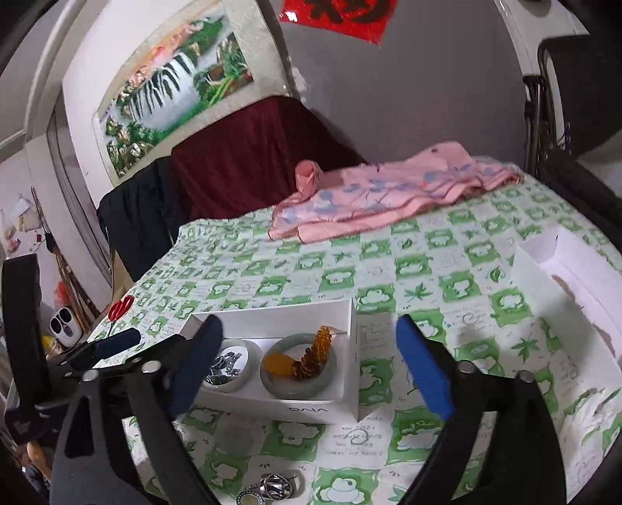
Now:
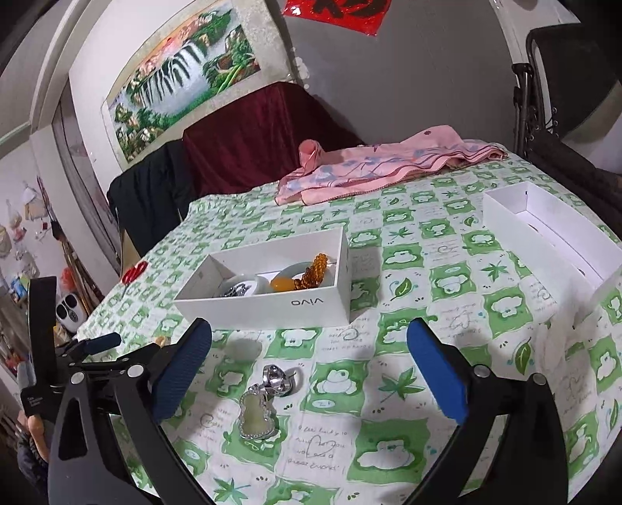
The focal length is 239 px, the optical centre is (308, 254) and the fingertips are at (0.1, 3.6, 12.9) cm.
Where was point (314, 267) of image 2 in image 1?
[316, 348]
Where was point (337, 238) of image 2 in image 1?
[343, 310]
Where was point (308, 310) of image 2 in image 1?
[309, 414]
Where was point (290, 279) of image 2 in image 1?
[287, 359]
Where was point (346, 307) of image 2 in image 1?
[355, 408]
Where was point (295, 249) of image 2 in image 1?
[293, 320]
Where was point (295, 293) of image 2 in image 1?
[294, 402]
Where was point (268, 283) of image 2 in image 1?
[261, 358]
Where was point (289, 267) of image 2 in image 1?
[286, 337]
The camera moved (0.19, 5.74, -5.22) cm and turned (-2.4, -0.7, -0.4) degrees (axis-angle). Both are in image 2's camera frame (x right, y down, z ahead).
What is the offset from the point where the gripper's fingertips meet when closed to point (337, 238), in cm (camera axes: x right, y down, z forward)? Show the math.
In image 1: (343, 310)
Lens distortion: small
Corrected for the turn = (343, 310) rotated by (2.4, 0.7, 0.4) degrees = (345, 300)
Shift in y = 300 − 238 = 62 px
Pixels from centre = 300 − 254 = 46 px
Depth = (focal length × move down − pixels from centre × move ahead) / shift = (239 × 5.74 − 46 × (-5.22)) / 62 = (1371.86 − (-240.12)) / 62 = 1611.98 / 62 = 26.0 cm
Right of the camera = (x − centre x) × depth / focal length = (337 − 308) × 26.0 / 239 = 3.2 cm
Down from the camera = (y − centre y) × depth / focal length = (238 − 254) × 26.0 / 239 = -1.7 cm
From the fingertips = (right, down, depth) − fingertips = (3.2, -1.7, 26.0) − (0.1, 3.6, 12.9) = (3.1, -5.3, 13.1) cm
Would the fingertips close on that exact spot? no
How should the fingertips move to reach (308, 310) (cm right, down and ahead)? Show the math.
In image 1: (309, 414)
Lens distortion: too large to triangulate
Estimated depth ≈ 19.4 cm
Right of the camera = (x − centre x) × depth / focal length = (308 − 308) × 19.4 / 239 = 0.0 cm
Down from the camera = (y − centre y) × depth / focal length = (310 − 254) × 19.4 / 239 = 4.5 cm
From the fingertips = (right, down, depth) − fingertips = (0.0, 4.5, 19.4) − (0.1, 3.6, 12.9) = (-0.1, 0.9, 6.5) cm
Would the fingertips close on that exact spot? no
